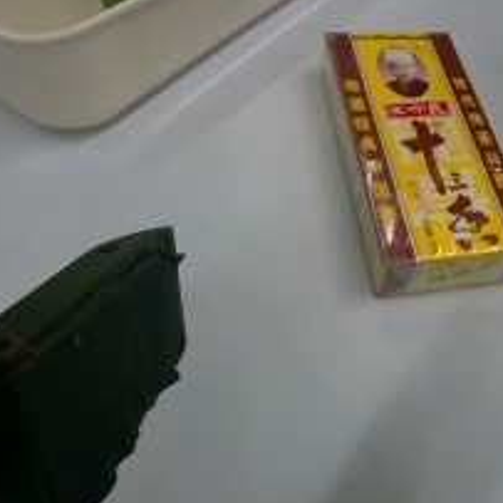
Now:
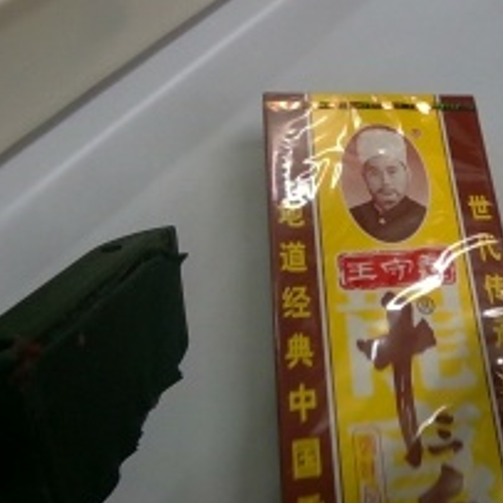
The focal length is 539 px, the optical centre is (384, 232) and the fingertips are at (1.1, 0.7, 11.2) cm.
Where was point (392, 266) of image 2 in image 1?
[414, 108]
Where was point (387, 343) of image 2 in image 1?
[417, 141]
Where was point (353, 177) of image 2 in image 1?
[384, 69]
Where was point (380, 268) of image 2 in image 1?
[407, 109]
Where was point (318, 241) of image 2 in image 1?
[370, 97]
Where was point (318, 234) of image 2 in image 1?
[369, 94]
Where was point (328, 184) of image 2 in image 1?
[370, 72]
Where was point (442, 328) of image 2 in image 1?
[447, 135]
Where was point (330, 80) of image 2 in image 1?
[364, 29]
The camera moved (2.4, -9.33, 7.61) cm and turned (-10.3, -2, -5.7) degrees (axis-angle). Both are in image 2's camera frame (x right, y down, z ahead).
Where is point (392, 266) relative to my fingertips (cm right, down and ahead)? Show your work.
Same point in image 1: (414, 108)
Lens distortion: small
Without the rotation = (414, 108) rotated by (10.3, 2, 5.7) degrees = (453, 5)
Parallax in y = 5 − 266 = -261 px
Pixels from centre = 5 − 232 = -227 px
Depth = (focal length × move down − pixels from centre × move ahead) / parallax = (539 × (-9.33) − (-227) × 7.61) / (-261) = (-5028.87 − (-1727.47)) / (-261) = -3301.4 / (-261) = 12.6 cm
Right of the camera = (x − centre x) × depth / focal length = (392 − 384) × 12.6 / 539 = 0.2 cm
Down from the camera = (y − centre y) × depth / focal length = (266 − 232) × 12.6 / 539 = 0.8 cm
From the fingertips = (right, down, depth) − fingertips = (0.2, 0.8, 12.6) − (1.1, 0.7, 11.2) = (-0.9, 0.1, 1.4) cm
Would the fingertips close on that exact spot? maybe
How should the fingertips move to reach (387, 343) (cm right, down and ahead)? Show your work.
Same point in image 1: (417, 141)
Lens distortion: small
Without the rotation = (417, 141) rotated by (10.3, 2, 5.7) degrees = (452, 42)
Parallax in y = 42 − 343 = -301 px
Pixels from centre = 42 − 232 = -190 px
Depth = (focal length × move down − pixels from centre × move ahead) / parallax = (539 × (-9.33) − (-190) × 7.61) / (-301) = (-5028.87 − (-1445.9)) / (-301) = -3582.97 / (-301) = 11.9 cm
Right of the camera = (x − centre x) × depth / focal length = (387 − 384) × 11.9 / 539 = 0.1 cm
Down from the camera = (y − centre y) × depth / focal length = (343 − 232) × 11.9 / 539 = 2.5 cm
From the fingertips = (right, down, depth) − fingertips = (0.1, 2.5, 11.9) − (1.1, 0.7, 11.2) = (-1.0, 1.8, 0.7) cm
Would the fingertips close on that exact spot? no
